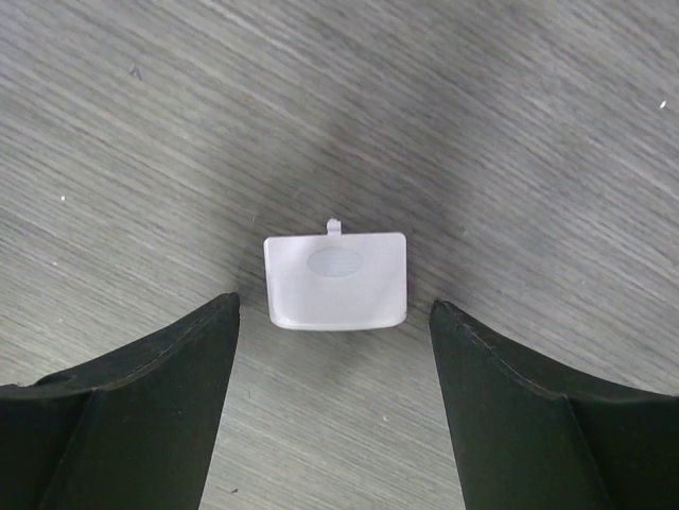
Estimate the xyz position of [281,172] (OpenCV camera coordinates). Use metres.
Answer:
(-0.020, -0.027, 0.138)

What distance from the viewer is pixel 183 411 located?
9.7cm

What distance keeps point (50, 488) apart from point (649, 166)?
0.17 m

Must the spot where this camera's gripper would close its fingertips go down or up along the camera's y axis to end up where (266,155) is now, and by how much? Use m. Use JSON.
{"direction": "up", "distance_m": 0.050}

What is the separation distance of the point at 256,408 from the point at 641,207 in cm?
15.9

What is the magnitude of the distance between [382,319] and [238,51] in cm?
9.9

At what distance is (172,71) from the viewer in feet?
0.42

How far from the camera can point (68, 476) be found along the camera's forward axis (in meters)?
0.06

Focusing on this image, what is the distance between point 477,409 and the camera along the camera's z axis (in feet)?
0.32

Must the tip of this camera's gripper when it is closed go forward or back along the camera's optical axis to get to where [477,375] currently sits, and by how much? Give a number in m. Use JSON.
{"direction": "back", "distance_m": 0.052}

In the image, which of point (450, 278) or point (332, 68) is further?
point (450, 278)

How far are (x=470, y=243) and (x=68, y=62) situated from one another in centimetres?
14.3

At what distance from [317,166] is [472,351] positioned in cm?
7.5

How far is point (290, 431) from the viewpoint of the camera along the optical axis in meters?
0.17

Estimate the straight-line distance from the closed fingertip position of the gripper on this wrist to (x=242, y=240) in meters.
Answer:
0.04

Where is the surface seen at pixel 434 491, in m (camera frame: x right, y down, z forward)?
(0.040, 0.102, 0.179)

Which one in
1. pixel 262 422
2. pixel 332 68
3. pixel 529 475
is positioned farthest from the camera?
pixel 262 422

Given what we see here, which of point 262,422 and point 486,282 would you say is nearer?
point 486,282

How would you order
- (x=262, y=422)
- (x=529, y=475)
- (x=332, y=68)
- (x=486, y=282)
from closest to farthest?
(x=529, y=475), (x=332, y=68), (x=486, y=282), (x=262, y=422)

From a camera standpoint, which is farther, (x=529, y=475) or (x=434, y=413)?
(x=434, y=413)

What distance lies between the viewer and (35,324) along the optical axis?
160 millimetres

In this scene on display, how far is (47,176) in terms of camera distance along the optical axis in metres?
0.14

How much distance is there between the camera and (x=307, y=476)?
7.04 inches

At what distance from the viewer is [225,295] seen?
0.14 m

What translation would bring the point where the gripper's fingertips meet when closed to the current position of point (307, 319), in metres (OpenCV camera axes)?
(-0.009, 0.005, -0.002)

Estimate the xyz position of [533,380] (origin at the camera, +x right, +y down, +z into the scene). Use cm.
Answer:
(3.5, 2.3, 7.5)

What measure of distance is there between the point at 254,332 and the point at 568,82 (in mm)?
135
